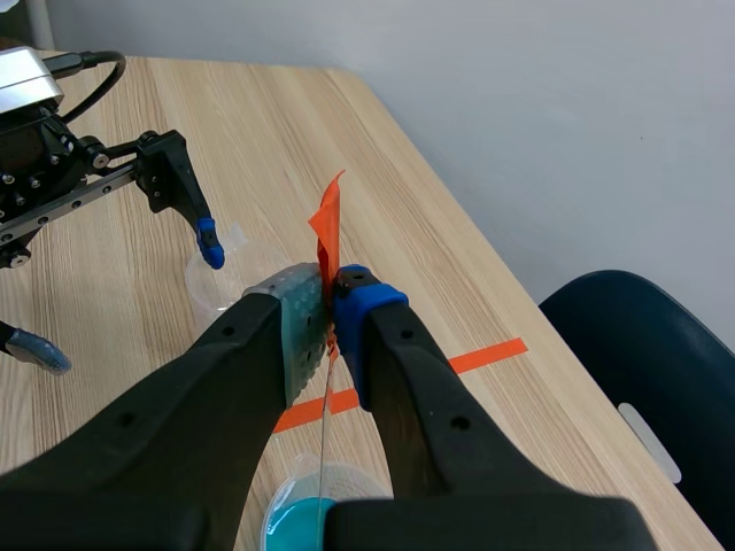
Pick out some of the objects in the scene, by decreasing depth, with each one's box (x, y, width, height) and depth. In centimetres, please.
- dark blue chair: [540, 271, 195, 278], 56.8 cm
- orange tape strip: [273, 337, 255, 96], 44.0 cm
- clear plastic cup: [260, 453, 130, 98], 39.0 cm
- blue liquid: [265, 497, 71, 54], 34.3 cm

